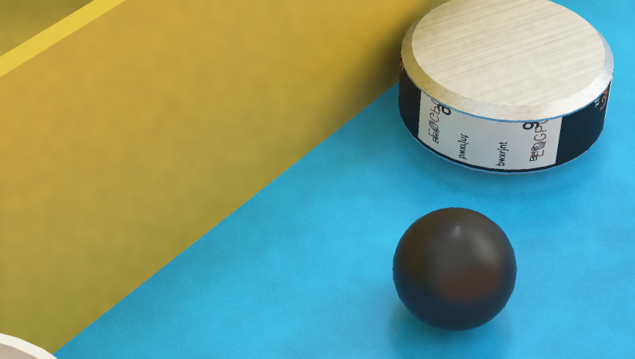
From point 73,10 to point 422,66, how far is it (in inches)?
6.97

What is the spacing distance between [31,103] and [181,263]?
11.7 centimetres

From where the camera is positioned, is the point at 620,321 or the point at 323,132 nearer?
the point at 620,321

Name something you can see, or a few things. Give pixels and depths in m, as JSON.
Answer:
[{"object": "can", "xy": [505, 84], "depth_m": 0.544}]

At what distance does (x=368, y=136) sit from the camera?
1.888ft

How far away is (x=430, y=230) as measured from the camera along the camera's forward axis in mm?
474

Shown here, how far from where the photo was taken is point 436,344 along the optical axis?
1.607 ft

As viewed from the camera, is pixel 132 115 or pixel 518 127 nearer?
pixel 132 115

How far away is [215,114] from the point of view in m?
0.503

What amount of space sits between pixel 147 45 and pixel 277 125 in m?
0.096

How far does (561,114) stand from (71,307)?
198mm

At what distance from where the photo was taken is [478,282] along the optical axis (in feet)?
1.533

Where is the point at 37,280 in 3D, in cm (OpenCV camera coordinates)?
(-9.2, 3.3, 46.1)

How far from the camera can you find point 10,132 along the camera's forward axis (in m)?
0.420

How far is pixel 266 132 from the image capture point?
53.6cm

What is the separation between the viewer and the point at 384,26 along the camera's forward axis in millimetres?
573

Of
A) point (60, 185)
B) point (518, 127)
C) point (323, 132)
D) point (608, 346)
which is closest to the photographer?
point (60, 185)

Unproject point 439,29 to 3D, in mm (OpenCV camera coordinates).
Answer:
(49, -61, 572)
